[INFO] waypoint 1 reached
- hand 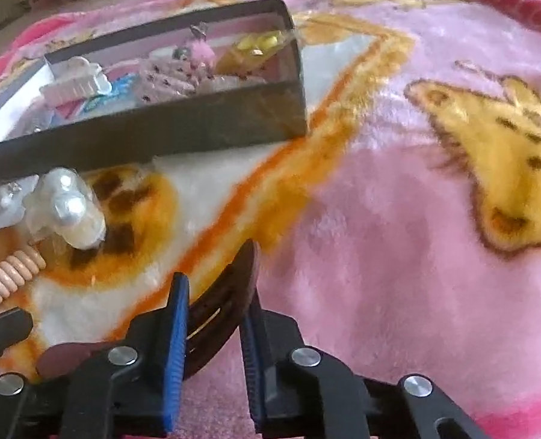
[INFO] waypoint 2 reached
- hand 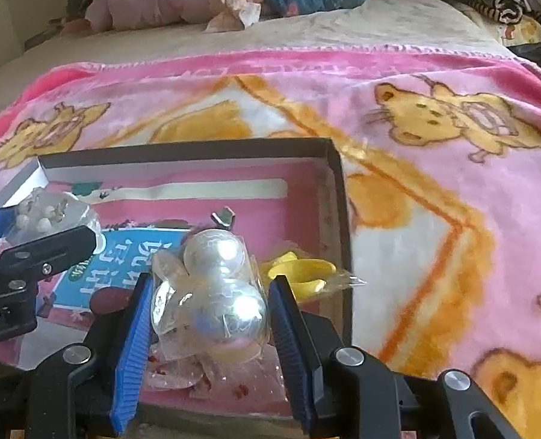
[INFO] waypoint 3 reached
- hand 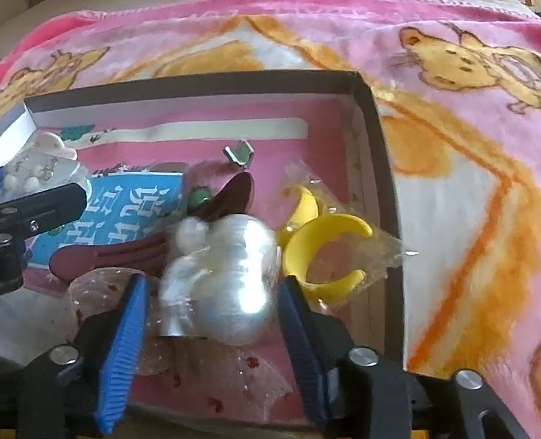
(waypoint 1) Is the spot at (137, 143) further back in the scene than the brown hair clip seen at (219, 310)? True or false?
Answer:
True
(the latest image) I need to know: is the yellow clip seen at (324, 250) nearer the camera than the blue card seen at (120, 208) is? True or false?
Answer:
True
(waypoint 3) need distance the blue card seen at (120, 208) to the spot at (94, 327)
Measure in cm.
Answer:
13.9 centimeters
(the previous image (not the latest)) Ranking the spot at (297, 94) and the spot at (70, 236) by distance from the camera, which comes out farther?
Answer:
The spot at (297, 94)
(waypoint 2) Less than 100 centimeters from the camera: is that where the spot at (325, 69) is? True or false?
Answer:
True
